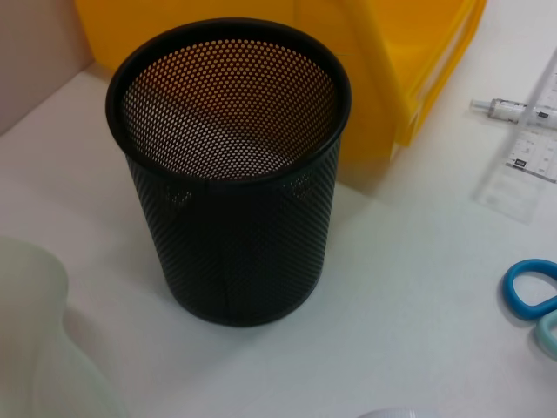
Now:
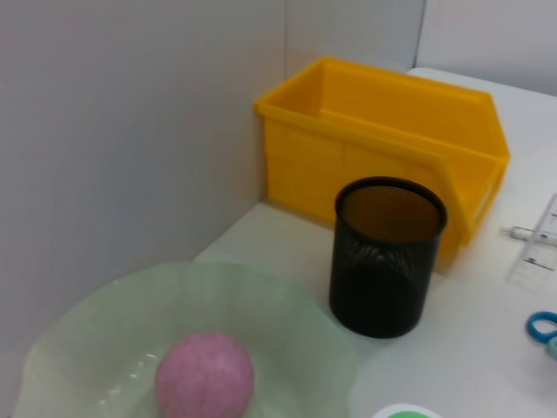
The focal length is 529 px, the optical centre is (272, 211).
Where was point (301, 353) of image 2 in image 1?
[51, 397]
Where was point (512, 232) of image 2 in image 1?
[491, 108]
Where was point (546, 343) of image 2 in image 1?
[536, 324]
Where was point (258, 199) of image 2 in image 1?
[81, 67]
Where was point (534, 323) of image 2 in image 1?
[516, 283]
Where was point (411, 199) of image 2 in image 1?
[292, 63]
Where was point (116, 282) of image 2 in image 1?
out of view
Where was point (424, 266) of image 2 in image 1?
[303, 211]
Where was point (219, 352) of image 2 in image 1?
out of view
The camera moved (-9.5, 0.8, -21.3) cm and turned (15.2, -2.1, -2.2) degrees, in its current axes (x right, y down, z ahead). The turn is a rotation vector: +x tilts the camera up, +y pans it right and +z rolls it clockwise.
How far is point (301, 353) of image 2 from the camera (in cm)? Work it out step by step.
Match in image 1: (51, 397)
Lens distortion: small
Corrected for the turn = (51, 397) rotated by (-15.2, 2.1, 2.2) degrees = (34, 561)
Shift in x = 34 - 301 = -267 px
Pixels from centre = 34 - 272 = -238 px
Depth = (focal length × move right - pixels from centre × move ahead) / shift = (529 × (-9.5) - (-238) × (-21.3)) / (-267) = (-5025.5 - 5069.4) / (-267) = -10094.9 / (-267) = 37.8 cm
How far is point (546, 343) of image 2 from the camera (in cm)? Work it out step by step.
Match in image 1: (536, 324)
Lens distortion: small
Corrected for the turn = (536, 324) rotated by (-15.2, 2.1, 2.2) degrees = (582, 500)
Shift in y = 500 - 343 = 157 px
Pixels from centre = 500 - 211 = 289 px
Depth = (focal length × move down - pixels from centre × move ahead) / shift = (529 × 0.8 - 289 × (-21.3)) / 157 = (423.2 - (-6155.7)) / 157 = 6578.9 / 157 = 41.9 cm
